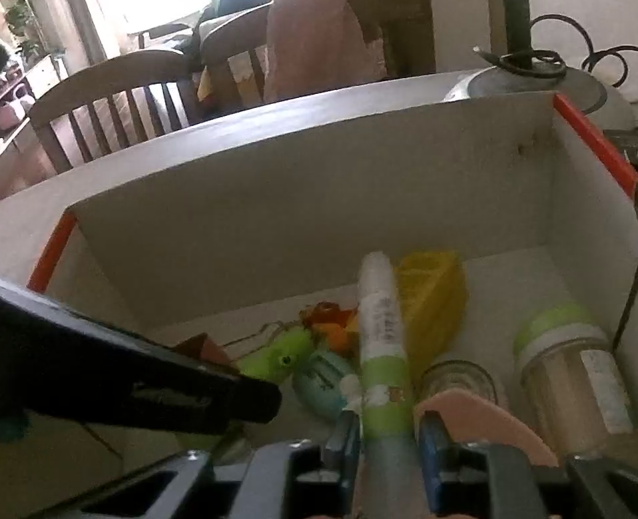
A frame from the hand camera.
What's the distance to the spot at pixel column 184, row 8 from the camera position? 306.4 centimeters.
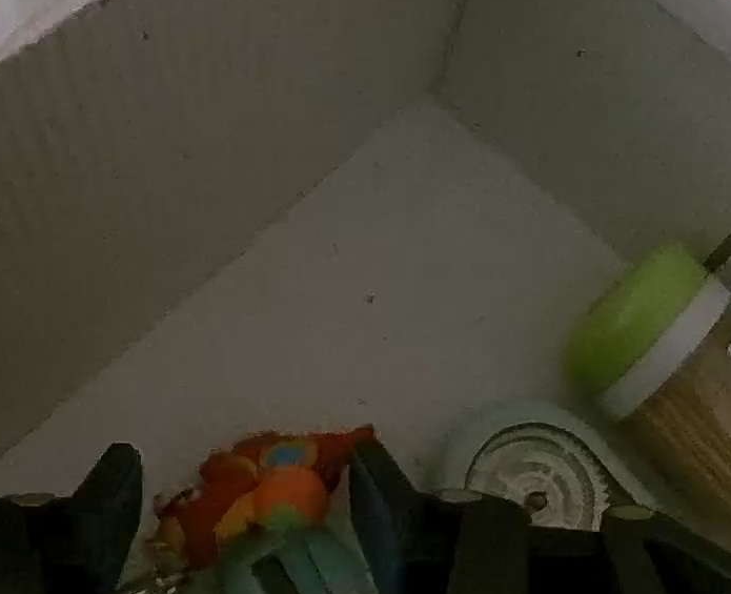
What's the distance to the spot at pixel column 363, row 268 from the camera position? 20.8 centimeters.
